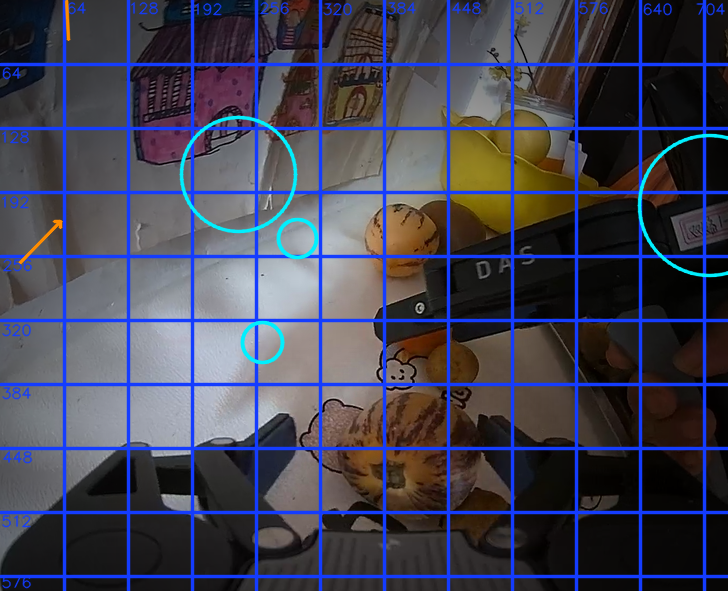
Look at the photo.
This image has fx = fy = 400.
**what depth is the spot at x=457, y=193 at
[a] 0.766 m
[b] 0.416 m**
[b]

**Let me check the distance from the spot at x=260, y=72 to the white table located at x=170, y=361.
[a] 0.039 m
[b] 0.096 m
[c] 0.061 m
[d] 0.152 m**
[d]

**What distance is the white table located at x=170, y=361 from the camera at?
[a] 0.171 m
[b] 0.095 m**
[a]

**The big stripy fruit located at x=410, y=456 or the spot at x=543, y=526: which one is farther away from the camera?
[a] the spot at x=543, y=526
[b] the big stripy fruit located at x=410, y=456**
[b]

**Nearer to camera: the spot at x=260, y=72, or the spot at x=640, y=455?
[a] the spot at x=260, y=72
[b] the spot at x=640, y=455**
[b]

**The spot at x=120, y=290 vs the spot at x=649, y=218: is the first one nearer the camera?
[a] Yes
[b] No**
[b]

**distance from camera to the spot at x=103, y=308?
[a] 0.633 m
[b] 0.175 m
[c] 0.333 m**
[b]

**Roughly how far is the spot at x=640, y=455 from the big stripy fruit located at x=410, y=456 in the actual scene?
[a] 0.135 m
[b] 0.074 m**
[b]

